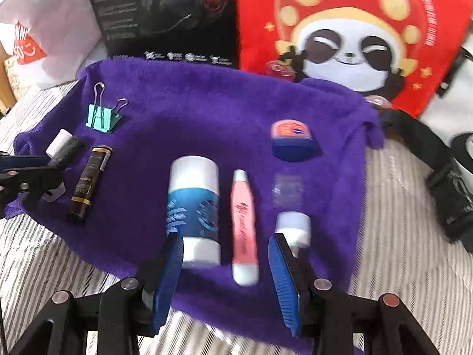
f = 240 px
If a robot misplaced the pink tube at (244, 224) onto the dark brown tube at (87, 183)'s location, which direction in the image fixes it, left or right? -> right
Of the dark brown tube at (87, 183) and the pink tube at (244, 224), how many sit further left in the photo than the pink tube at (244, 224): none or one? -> one
